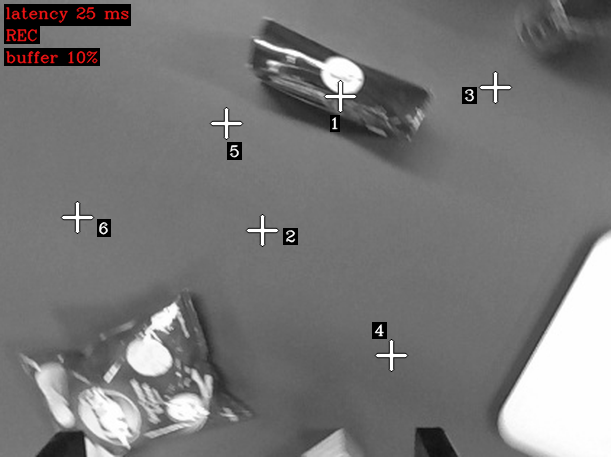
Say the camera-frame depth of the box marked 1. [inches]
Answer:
18.7 in.
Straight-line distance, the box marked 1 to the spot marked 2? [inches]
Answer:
6.2 in.
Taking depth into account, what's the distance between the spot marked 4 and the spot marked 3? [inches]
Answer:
11.0 in.
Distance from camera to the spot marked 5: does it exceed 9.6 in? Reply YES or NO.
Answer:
YES.
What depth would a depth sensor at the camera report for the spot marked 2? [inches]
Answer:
22.0 in.
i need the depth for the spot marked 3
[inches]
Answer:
21.1 in.
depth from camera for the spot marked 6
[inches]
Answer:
21.9 in.
